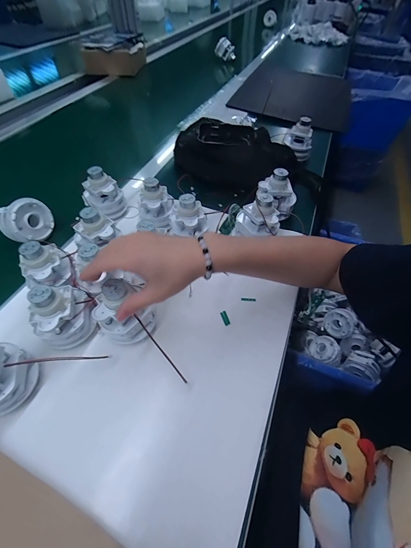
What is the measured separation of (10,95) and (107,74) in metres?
0.346

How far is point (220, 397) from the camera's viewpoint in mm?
341

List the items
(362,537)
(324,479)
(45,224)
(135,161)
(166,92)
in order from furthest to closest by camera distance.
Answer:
1. (135,161)
2. (166,92)
3. (45,224)
4. (324,479)
5. (362,537)

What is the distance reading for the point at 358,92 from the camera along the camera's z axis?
1.500 meters

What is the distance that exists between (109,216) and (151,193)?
100 mm

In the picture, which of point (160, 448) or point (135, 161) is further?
point (135, 161)

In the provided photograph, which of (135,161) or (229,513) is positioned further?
(135,161)

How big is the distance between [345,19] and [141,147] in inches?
66.57

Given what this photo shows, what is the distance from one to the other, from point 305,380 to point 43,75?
8.426ft

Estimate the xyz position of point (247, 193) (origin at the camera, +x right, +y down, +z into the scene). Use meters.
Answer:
(0.086, -0.168, 0.523)

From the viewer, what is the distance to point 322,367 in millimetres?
491

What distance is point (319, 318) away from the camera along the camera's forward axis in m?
0.694

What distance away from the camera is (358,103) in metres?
1.447

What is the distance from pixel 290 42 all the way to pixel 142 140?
987 mm

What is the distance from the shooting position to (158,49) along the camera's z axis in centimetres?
130.2

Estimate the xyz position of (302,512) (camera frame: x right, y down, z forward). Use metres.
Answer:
(0.115, 0.283, 0.299)

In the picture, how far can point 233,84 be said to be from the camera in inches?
36.22

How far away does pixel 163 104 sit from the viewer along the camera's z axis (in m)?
1.162

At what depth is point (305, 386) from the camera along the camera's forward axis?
1.601 ft

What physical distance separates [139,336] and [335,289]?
26.4cm

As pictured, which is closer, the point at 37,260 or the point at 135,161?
the point at 37,260

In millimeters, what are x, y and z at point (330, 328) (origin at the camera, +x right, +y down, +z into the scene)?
(324, 142, 651)

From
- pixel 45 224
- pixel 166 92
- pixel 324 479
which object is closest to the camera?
pixel 324 479
